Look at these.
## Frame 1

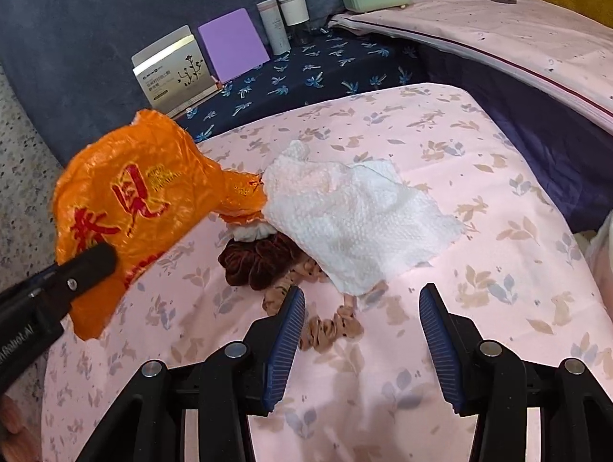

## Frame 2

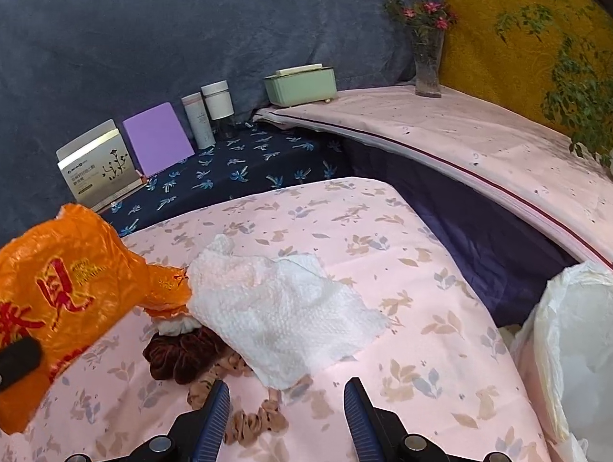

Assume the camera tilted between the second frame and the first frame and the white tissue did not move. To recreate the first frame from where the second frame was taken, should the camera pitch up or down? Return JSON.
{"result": "down"}
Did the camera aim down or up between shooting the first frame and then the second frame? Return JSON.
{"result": "up"}
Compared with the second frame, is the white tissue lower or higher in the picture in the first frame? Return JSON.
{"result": "higher"}
